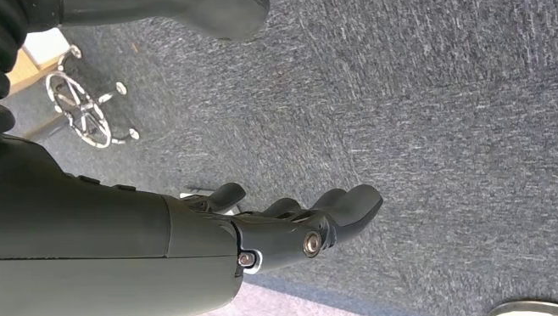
the spot at (536, 104) depth value:
54.2 cm
the spot at (520, 281) depth value:
75.8 cm
the spot at (318, 279) depth value:
120.1 cm
the spot at (163, 151) depth value:
123.2 cm
the spot at (540, 291) depth value:
74.6 cm
